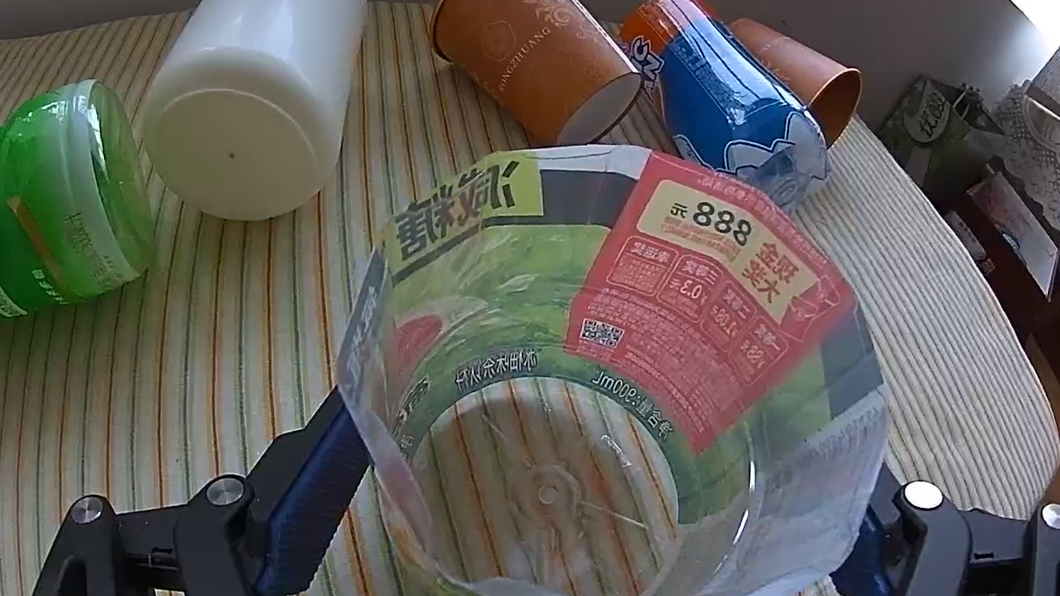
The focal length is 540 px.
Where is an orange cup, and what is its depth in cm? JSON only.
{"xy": [505, 18], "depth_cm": 21.6}
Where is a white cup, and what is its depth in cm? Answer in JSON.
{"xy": [248, 93], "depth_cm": 13.0}
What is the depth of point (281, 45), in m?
0.14
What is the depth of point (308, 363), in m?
0.15
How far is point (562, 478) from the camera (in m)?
0.15
